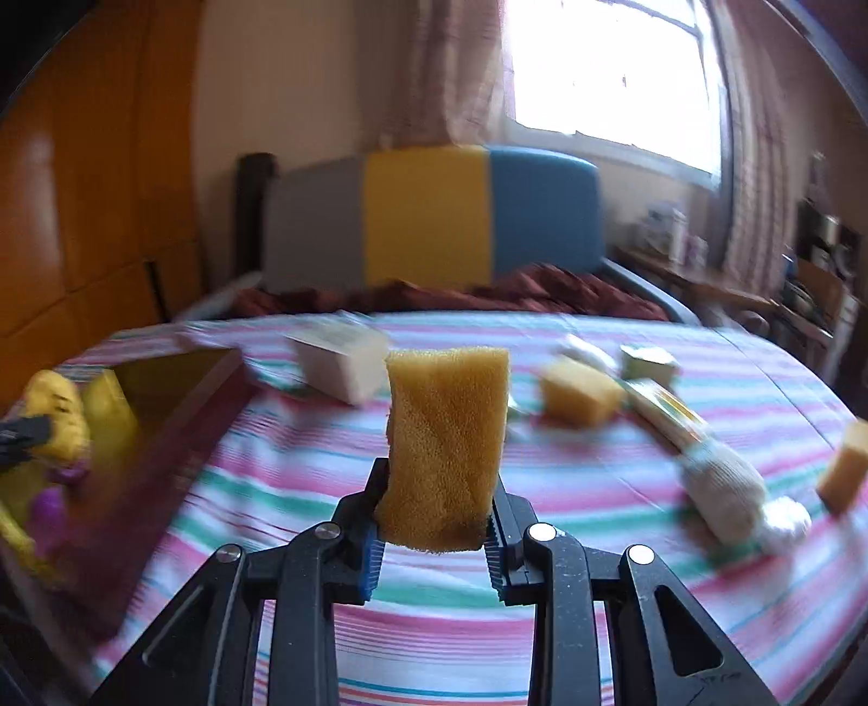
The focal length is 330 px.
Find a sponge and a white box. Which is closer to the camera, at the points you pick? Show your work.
Sponge: at (447, 445), depth ~ 9.1 cm
White box: at (341, 363), depth ~ 26.4 cm
Comparison: 9.1 < 26.4
Answer: sponge
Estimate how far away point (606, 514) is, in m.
0.18
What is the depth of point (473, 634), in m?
0.12
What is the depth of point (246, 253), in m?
1.04
